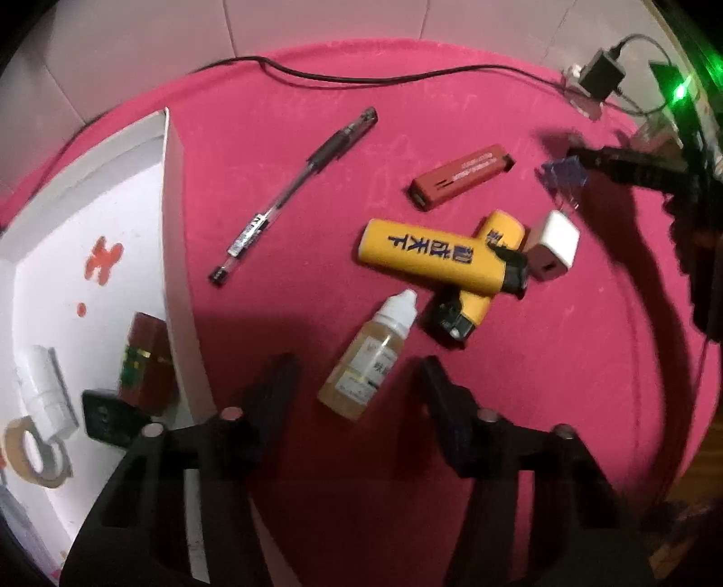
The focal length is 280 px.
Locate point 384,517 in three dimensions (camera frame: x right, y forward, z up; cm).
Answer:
(1.4, 10.7, -11.3)

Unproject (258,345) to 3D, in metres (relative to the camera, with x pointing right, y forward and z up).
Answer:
(-0.047, 0.124, -0.023)

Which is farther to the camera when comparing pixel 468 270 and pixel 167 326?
pixel 468 270

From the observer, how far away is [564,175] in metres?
0.14

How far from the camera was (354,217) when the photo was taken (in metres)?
0.14

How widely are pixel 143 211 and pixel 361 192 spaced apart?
0.14 m

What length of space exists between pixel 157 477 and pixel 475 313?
0.445 ft

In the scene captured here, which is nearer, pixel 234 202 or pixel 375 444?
pixel 375 444

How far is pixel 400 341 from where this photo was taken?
115mm

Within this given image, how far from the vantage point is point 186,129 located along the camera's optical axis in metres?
0.15

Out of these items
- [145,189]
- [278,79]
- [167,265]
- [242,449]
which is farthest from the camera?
[278,79]

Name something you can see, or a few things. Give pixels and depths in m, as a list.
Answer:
- pen [293,193]: 0.142 m
- small dropper bottle [370,361]: 0.108 m
- white charger cube [551,246]: 0.118 m
- red lighter [461,175]: 0.140 m
- white tray [174,226]: 0.112 m

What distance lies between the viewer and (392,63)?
0.18 meters

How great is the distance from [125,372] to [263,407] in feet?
0.24

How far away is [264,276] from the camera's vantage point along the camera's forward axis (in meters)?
0.13

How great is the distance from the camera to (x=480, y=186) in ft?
0.50

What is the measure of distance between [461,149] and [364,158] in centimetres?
6.9

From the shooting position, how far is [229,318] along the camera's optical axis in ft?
0.41
